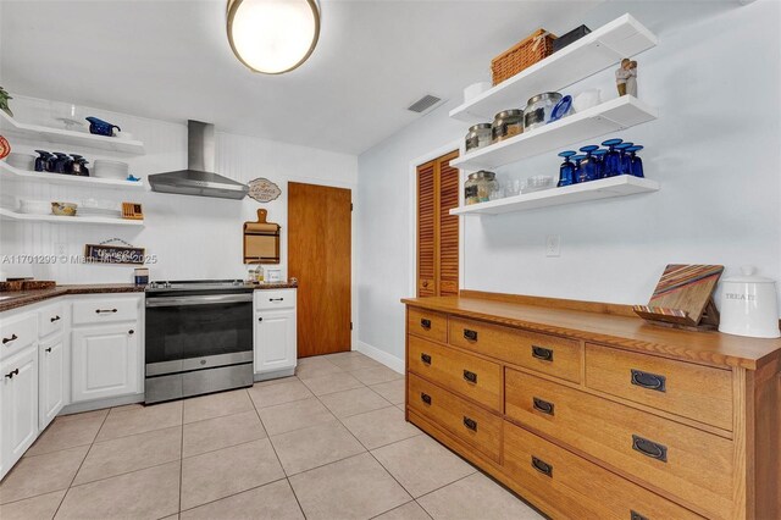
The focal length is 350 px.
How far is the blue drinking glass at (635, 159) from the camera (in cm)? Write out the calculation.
Opposite edges: (634, 144), (636, 176)
True size ≈ 14.9 cm
Size in the image = √((636 − 634)² + (176 − 144)²) = 32 px
Depth = focal length × true size / size in the image = 350 × 14.9 / 32 = 163.0 cm
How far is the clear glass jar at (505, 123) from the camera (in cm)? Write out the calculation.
Opposite edges: (506, 109), (506, 139)
True size ≈ 17.3 cm
Size in the image = 139 − 109 = 30 px
Depth = focal length × true size / size in the image = 350 × 17.3 / 30 = 201.8 cm
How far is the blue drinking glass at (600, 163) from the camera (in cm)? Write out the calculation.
Opposite edges: (599, 148), (597, 179)
True size ≈ 14.8 cm
Size in the image = √((599 − 597)² + (179 − 148)²) = 31 px
Depth = focal length × true size / size in the image = 350 × 14.8 / 31 = 167.1 cm
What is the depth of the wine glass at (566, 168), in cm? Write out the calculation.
Opposite edges: (566, 150), (566, 186)
True size ≈ 18.4 cm
Size in the image = 186 − 150 = 36 px
Depth = focal length × true size / size in the image = 350 × 18.4 / 36 = 178.9 cm
